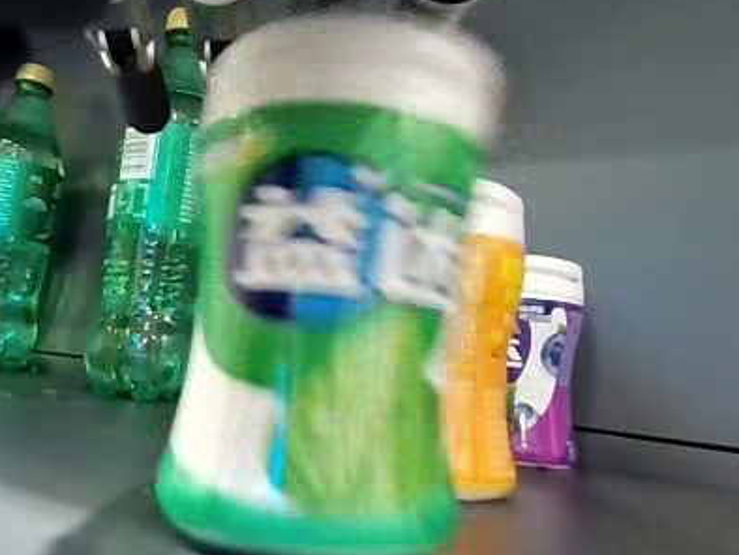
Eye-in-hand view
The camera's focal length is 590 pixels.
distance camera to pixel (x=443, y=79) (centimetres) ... 11
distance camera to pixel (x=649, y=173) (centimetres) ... 35
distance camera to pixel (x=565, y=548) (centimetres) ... 15
